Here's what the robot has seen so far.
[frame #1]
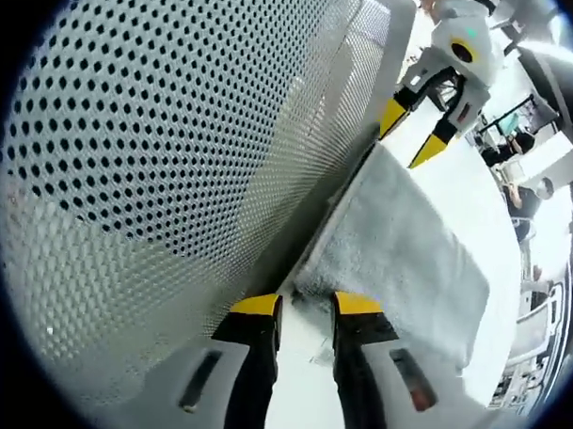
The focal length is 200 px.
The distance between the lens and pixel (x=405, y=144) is 25 cm.
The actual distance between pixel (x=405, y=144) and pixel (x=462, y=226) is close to 18 cm.
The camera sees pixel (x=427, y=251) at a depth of 18 cm.
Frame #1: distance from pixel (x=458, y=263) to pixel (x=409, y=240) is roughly 13 cm
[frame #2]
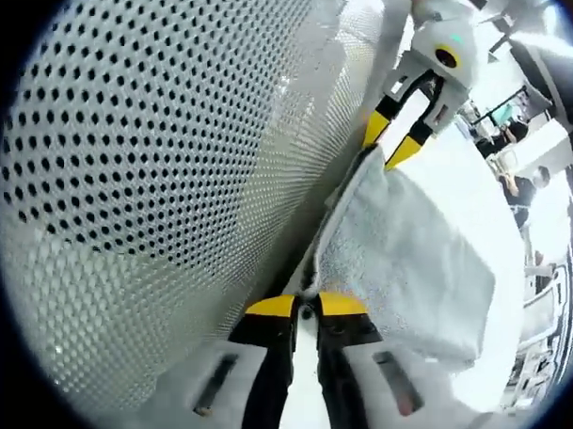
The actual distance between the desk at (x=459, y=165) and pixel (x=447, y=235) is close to 27 cm.
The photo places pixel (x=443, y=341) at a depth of 13 cm.
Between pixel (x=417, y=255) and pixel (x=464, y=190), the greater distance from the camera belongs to pixel (x=464, y=190).
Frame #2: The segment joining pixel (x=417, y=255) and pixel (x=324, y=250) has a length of 11 cm.
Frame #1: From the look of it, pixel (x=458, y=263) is 20 cm from the camera.
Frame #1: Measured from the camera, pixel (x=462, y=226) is 24 cm away.
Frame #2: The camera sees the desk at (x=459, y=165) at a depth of 32 cm.
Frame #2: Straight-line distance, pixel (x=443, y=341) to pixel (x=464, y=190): 31 cm.
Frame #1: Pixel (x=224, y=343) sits 6 cm from the camera.
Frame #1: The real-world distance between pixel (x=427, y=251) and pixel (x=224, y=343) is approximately 22 cm.
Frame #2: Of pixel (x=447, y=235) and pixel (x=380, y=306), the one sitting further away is pixel (x=447, y=235).
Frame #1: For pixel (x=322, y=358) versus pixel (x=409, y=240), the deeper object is pixel (x=409, y=240).
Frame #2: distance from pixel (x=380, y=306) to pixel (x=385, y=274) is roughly 3 cm
